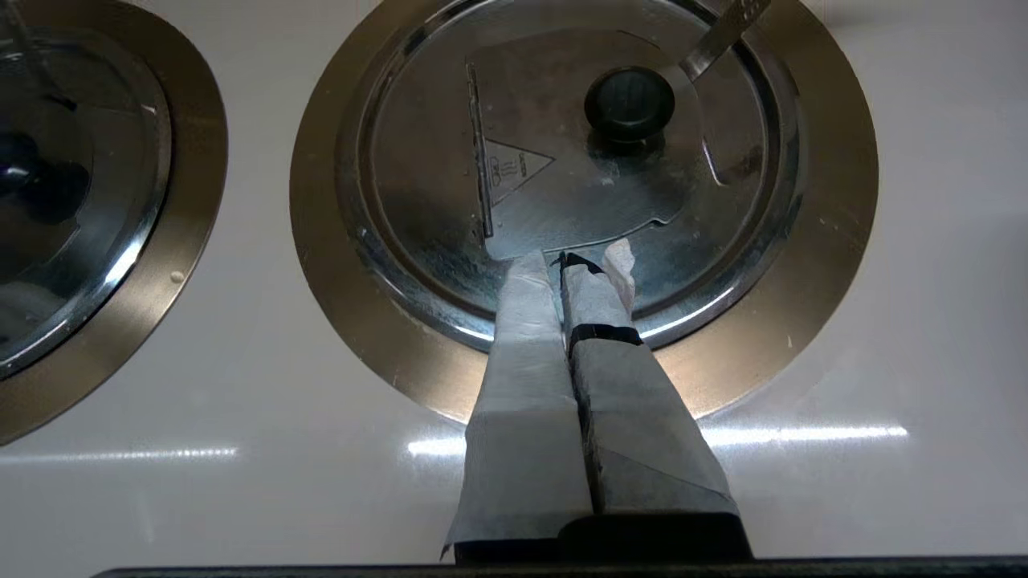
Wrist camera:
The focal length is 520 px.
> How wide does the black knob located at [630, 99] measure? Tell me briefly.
Best guess: 4.3 centimetres.
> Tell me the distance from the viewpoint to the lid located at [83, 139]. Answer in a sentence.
I'd estimate 29.8 centimetres.
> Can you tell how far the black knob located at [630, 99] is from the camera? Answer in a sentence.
The camera is 25.1 centimetres from the black knob located at [630, 99].
